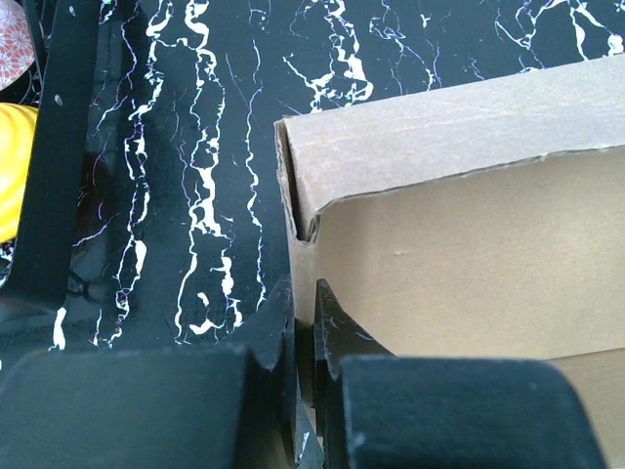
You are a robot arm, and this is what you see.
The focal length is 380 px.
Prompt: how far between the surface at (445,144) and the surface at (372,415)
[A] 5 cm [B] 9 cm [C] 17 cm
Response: B

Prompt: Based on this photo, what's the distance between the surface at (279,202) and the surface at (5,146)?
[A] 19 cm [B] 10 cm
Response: A

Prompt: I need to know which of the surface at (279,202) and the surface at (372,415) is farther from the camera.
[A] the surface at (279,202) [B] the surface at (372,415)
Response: A

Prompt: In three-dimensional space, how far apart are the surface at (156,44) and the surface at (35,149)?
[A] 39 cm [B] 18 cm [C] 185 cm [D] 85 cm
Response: B

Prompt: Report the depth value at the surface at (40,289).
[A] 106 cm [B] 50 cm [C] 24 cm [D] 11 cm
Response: C

